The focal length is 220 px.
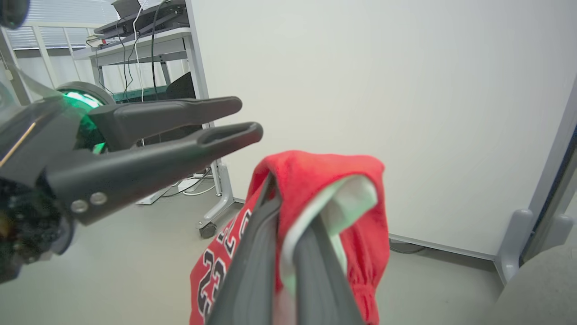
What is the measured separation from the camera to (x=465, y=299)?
57.7cm

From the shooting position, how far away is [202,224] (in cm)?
87.6

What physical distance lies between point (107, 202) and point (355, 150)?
64.6 cm

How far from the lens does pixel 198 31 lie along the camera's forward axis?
0.747 metres

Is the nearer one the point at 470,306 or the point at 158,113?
the point at 158,113

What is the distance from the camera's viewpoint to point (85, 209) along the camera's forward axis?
0.076 meters

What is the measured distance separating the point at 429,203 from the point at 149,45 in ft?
4.292

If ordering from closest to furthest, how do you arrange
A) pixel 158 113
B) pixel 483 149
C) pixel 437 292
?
pixel 158 113 < pixel 483 149 < pixel 437 292

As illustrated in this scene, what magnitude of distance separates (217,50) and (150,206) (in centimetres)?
87.9

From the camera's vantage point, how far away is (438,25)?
46.4 cm

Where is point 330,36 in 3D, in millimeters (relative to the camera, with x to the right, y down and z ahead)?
(116, -326, 571)

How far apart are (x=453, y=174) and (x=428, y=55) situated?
1.014 ft

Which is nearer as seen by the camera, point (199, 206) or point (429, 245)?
point (429, 245)

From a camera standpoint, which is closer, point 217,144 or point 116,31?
point 217,144

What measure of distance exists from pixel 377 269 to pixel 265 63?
26.76 inches

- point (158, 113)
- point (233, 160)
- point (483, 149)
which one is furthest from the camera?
point (233, 160)

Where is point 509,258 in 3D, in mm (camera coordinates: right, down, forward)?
(622, 269, 576)

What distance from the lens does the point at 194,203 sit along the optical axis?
113.9cm

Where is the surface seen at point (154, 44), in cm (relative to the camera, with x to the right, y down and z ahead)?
(-62.2, -55.9, 103.0)

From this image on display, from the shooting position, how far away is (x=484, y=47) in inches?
17.47

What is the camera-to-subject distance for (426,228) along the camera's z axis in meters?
0.662

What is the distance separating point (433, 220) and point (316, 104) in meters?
0.488

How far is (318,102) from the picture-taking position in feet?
2.152
